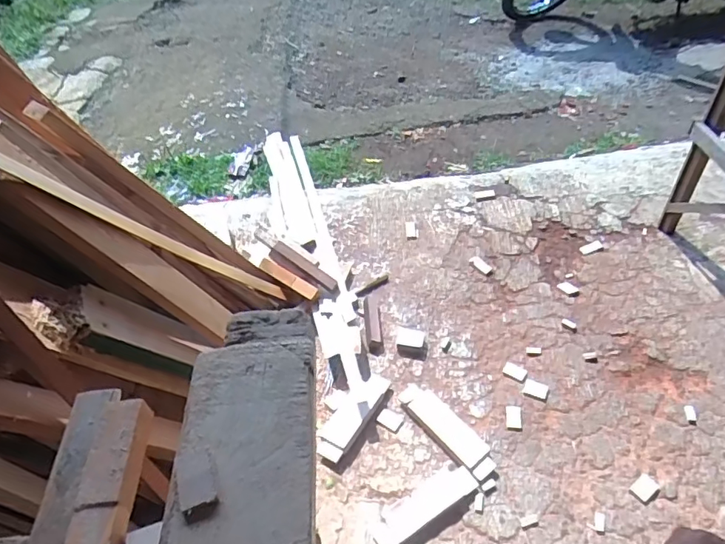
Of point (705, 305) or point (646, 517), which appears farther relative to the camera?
point (705, 305)

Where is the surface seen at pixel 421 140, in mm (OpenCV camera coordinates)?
(253, -564, 2217)

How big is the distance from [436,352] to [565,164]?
3.179 feet

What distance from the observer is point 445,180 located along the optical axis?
6.275 feet

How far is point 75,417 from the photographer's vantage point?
0.691 metres

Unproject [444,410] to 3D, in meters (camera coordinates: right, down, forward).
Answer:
(0.204, 0.343, 1.289)

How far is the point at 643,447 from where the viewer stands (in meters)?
1.185

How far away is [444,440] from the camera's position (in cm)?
123.7

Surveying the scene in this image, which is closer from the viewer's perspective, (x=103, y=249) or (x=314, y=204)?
(x=103, y=249)

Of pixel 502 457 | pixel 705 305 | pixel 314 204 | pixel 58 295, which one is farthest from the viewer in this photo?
pixel 314 204

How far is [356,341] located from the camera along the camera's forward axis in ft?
4.541

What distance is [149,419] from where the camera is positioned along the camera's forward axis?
669 millimetres

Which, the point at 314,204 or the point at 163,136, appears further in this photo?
the point at 163,136

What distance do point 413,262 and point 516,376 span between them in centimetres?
47.9

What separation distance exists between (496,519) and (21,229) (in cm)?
108.9

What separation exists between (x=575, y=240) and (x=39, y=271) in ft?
4.719

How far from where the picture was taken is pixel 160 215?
3.936 ft

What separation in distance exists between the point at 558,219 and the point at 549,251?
0.146m

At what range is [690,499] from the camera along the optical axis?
110.1 centimetres

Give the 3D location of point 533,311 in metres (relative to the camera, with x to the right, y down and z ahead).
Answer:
(0.488, 0.112, 1.469)

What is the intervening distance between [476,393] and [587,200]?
842 millimetres

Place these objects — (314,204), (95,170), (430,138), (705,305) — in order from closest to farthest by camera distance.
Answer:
(95,170) → (705,305) → (314,204) → (430,138)

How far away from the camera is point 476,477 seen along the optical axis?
1.164 metres
